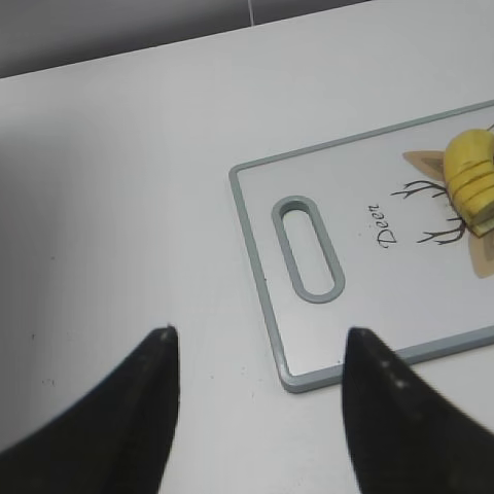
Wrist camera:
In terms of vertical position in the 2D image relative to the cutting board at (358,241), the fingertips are further down.
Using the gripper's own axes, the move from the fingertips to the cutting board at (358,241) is 3.2 in to the right, 3.0 in down and 10.8 in forward.
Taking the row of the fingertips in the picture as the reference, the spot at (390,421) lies below it.
